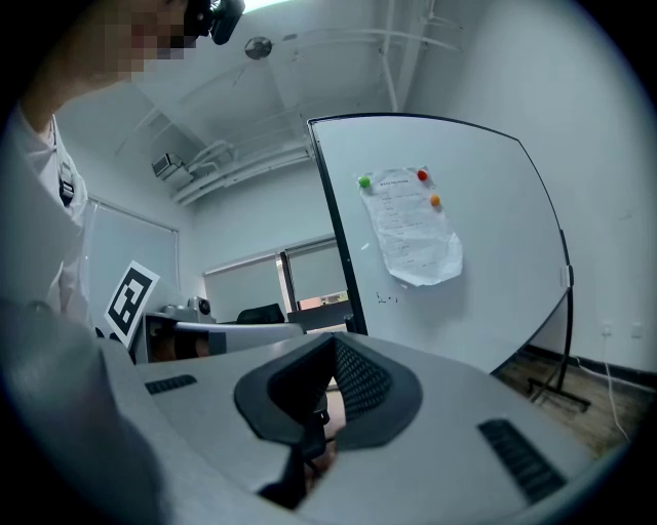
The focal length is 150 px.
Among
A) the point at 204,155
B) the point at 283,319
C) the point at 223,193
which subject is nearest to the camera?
the point at 283,319

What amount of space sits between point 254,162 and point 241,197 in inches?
22.50

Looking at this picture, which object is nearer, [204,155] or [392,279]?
[392,279]

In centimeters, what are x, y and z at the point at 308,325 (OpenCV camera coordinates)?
(-23.7, 69.8, 156.4)

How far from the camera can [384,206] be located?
337 millimetres

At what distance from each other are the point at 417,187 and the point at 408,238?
5.84 inches

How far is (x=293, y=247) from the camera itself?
1880 millimetres

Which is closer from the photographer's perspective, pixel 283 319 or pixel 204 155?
pixel 283 319

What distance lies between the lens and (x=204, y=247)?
6.204ft

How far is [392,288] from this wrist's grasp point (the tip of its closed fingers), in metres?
0.251

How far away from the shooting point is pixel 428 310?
1.008 feet

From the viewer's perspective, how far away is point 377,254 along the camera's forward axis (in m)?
0.324

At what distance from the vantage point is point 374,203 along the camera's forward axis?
33.9 centimetres

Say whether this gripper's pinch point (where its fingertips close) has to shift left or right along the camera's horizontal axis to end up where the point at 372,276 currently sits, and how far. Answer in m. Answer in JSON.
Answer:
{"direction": "right", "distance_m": 0.094}

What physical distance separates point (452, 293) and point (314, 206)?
1.779 metres

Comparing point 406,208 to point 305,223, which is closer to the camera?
point 406,208

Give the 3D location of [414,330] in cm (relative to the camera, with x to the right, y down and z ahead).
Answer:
(18.5, 15.7, 30.2)

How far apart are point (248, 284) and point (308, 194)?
55.50 inches

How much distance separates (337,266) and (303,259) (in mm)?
429

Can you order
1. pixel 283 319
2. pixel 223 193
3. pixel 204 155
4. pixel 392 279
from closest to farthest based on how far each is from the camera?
1. pixel 392 279
2. pixel 283 319
3. pixel 204 155
4. pixel 223 193

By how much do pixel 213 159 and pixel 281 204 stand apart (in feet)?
3.836

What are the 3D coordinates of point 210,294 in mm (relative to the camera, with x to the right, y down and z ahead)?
(-1752, 511, 1910)

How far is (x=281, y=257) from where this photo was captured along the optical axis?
191.6 centimetres

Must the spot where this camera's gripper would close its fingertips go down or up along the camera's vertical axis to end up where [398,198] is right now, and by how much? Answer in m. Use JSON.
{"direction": "up", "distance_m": 0.201}

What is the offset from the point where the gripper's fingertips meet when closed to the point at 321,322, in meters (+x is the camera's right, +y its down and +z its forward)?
(-0.088, 0.607, 1.457)

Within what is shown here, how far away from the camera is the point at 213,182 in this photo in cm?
166.2

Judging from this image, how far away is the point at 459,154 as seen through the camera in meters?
0.363
